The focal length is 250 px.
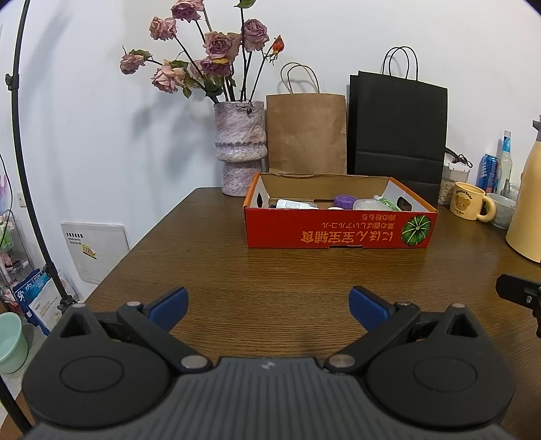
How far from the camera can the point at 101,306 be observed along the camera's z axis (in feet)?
0.89

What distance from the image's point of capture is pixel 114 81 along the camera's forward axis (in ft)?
2.05

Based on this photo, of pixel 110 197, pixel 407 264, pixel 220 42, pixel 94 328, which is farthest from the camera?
pixel 110 197

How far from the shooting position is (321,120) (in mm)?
584

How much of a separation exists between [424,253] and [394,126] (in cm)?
32.3

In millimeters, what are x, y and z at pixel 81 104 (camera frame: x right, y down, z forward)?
(-696, -450, 659)

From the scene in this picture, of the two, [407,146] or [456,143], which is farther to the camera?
[456,143]

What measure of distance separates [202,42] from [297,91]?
1.042ft

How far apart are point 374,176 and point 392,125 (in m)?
0.14

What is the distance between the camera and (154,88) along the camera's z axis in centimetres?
63.5

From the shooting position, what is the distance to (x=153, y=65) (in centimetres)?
60.2

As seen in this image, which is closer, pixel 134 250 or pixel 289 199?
pixel 134 250

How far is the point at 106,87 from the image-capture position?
0.63m

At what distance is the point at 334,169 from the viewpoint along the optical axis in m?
0.62

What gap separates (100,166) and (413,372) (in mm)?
1004

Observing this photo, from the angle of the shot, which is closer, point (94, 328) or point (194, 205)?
point (94, 328)

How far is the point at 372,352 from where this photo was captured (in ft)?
0.21

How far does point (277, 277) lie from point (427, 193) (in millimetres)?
496

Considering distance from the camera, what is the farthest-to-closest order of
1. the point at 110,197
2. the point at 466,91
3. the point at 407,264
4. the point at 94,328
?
the point at 110,197
the point at 466,91
the point at 407,264
the point at 94,328

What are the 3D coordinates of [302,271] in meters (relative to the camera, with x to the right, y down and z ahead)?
(0.047, 0.064, 0.348)

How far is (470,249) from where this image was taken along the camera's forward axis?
0.38 meters

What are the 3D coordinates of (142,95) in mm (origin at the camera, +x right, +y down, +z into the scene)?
(-399, -411, 646)

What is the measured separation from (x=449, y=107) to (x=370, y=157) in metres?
0.37
